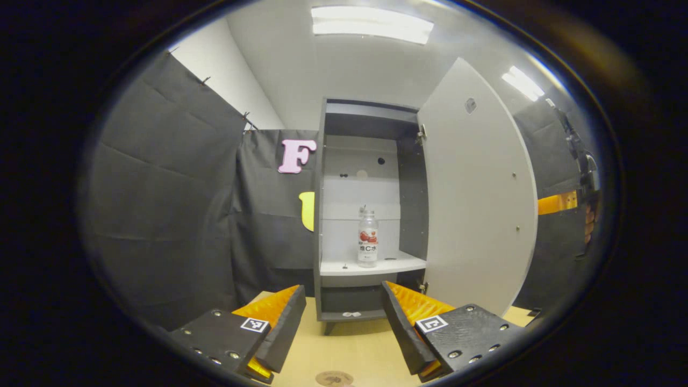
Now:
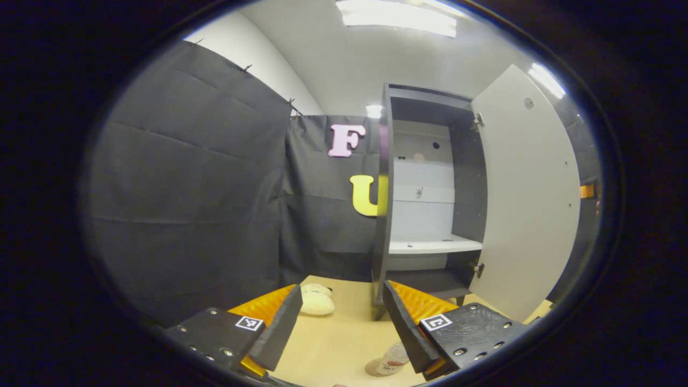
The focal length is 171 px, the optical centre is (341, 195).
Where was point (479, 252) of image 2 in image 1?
[423, 271]
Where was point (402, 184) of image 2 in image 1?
[343, 202]
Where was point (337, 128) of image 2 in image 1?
[288, 143]
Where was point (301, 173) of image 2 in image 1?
[250, 190]
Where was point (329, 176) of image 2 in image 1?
[278, 192]
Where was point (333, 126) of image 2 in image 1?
[284, 141]
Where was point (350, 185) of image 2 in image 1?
[299, 202]
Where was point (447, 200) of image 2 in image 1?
[393, 216]
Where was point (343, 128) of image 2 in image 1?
[294, 143]
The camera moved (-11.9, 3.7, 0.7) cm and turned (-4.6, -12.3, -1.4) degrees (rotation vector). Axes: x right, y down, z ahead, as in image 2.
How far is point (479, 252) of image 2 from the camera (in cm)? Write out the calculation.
In image 1: (423, 271)
Lens distortion: too large to triangulate
Estimated depth: about 47.0 cm
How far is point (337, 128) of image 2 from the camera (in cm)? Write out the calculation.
In image 1: (288, 143)
Lens distortion: too large to triangulate
Estimated depth: about 152.0 cm
